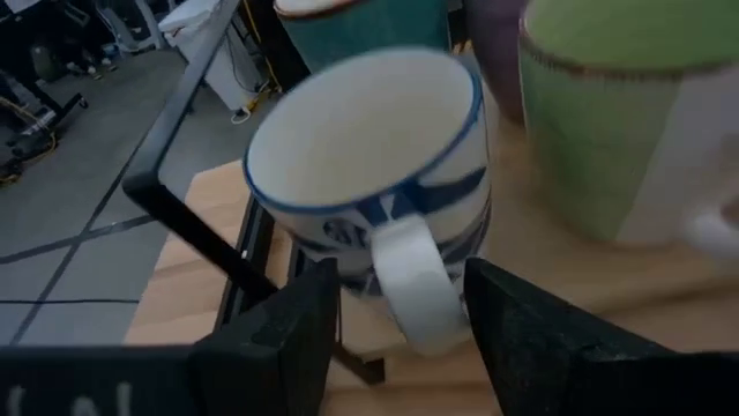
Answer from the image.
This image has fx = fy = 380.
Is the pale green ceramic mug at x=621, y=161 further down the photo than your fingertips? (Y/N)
N
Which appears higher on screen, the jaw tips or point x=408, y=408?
the jaw tips
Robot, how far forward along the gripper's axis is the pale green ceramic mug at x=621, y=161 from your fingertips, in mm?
22
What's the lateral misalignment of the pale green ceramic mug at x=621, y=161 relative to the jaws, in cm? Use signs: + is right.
7.0
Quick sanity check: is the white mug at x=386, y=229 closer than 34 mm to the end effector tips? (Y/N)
Y
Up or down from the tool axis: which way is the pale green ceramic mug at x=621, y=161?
up
